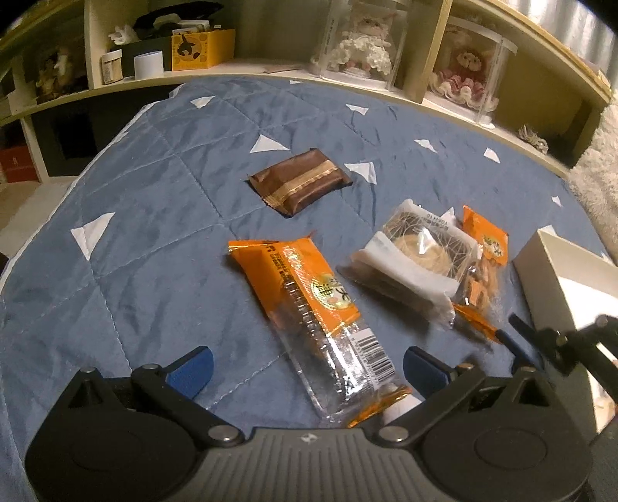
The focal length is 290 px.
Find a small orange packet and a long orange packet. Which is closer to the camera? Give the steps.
Small orange packet: pixel (485, 247), depth ≈ 21.7 cm
Long orange packet: pixel (317, 321), depth ≈ 14.7 cm
Comparison: 14.7 < 21.7
Closer to the camera: long orange packet
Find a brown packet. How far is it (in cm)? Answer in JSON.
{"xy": [301, 182], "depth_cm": 23.1}
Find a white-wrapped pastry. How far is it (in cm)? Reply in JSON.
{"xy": [417, 259], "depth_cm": 18.5}
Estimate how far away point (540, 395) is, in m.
0.066
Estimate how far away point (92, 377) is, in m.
0.071
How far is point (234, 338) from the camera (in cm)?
15.8
